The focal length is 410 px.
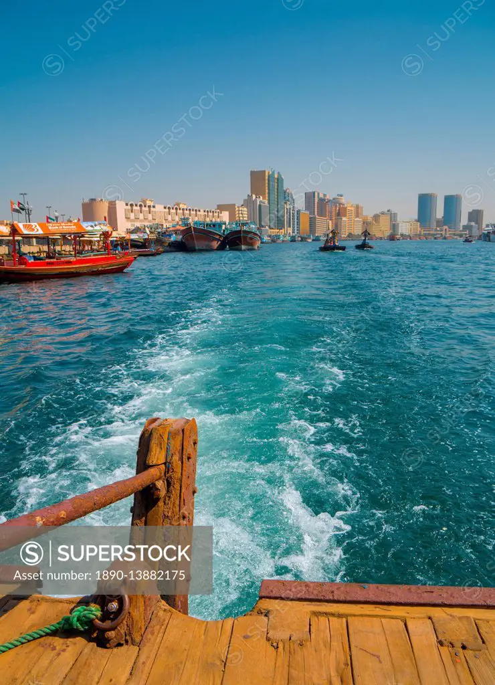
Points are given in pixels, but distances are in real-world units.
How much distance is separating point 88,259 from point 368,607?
111 ft

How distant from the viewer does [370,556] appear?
170 inches

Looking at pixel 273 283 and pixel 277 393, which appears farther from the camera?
pixel 273 283

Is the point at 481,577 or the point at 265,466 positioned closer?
the point at 481,577

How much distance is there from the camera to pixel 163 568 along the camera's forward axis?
2.56 meters

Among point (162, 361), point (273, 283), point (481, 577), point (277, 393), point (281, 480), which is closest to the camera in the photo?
point (481, 577)

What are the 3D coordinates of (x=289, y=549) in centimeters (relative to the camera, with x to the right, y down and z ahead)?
(45, 221, 436)

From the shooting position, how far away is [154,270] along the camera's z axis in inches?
1622

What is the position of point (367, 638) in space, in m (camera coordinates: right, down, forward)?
(0.67, 1.66, 2.29)

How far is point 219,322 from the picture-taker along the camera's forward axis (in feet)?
50.2

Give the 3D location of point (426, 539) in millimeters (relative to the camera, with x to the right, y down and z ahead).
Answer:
(2008, 2211, 4574)

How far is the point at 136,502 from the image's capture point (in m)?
2.50

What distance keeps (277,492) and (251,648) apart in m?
3.07

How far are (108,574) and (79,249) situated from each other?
193 ft

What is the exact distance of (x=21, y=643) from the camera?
214 cm

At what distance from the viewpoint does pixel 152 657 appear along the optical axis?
2.21 meters

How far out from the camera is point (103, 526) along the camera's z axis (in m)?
4.74

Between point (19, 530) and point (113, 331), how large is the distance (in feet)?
44.7

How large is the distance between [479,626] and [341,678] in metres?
0.90

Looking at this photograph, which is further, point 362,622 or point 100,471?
point 100,471

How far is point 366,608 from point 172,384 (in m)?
7.01

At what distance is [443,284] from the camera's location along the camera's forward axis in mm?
28594

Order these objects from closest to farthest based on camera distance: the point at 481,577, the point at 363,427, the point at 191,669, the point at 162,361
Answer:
the point at 191,669
the point at 481,577
the point at 363,427
the point at 162,361
